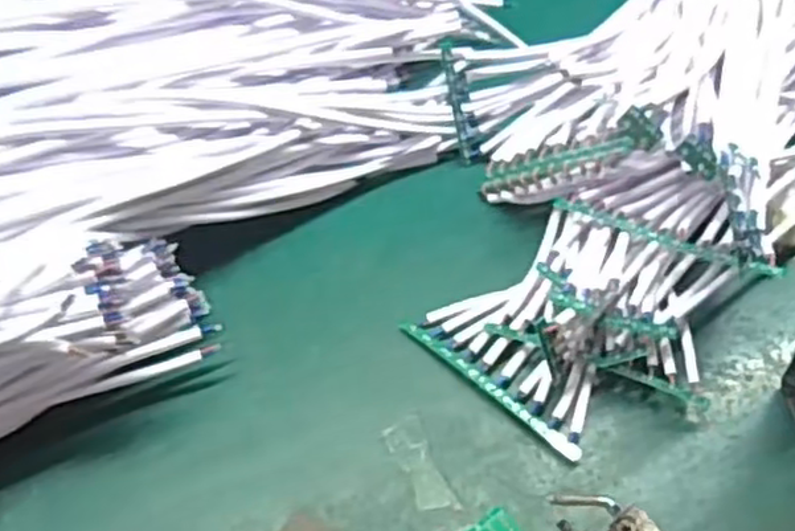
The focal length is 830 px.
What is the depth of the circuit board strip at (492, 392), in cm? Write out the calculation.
Endpoints: (407, 324), (581, 460)
Physical span ≈ 12.5 cm
Span in the image = sqrt((581 - 407)^2 + (460 - 324)^2) = 221 px
Depth = focal length * physical span / span in the image = 830 * 12.5 / 221 = 46.9 cm
